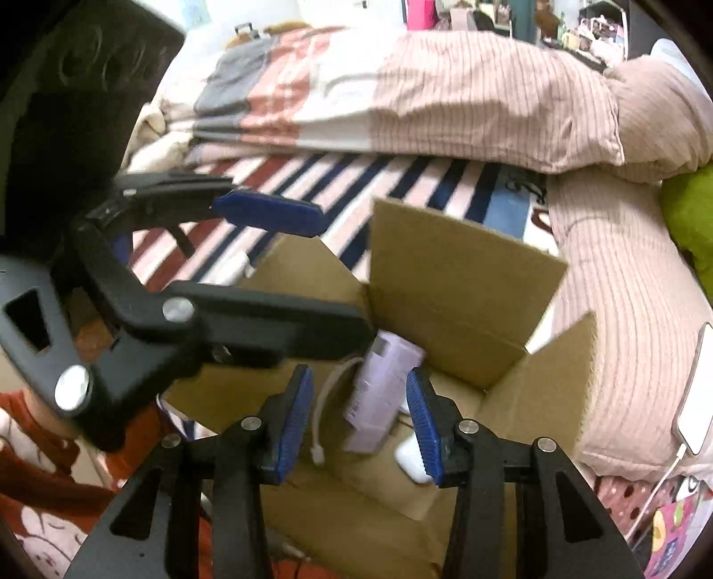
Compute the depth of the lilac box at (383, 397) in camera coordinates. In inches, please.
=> It's roughly 8.8 inches from the lens.
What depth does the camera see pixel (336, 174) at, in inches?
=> Depth: 18.4 inches.
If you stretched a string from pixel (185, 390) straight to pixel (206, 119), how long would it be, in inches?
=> Straight line: 28.1 inches.
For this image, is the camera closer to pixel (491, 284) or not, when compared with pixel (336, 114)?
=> Yes.
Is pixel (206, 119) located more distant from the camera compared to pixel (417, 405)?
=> Yes.
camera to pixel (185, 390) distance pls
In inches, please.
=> 4.9 inches from the camera.
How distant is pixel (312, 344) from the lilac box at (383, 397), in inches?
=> Roughly 6.3 inches in a straight line.
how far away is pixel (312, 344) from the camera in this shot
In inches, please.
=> It's roughly 3.3 inches from the lens.
